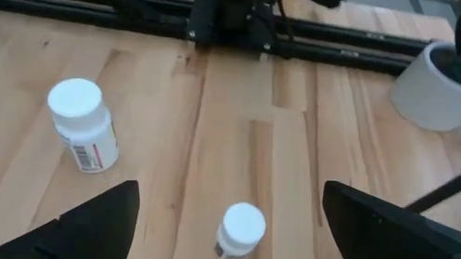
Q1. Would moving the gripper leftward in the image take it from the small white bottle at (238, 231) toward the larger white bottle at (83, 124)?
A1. Yes.

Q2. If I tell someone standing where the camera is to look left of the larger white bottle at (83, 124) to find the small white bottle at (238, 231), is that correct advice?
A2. No.

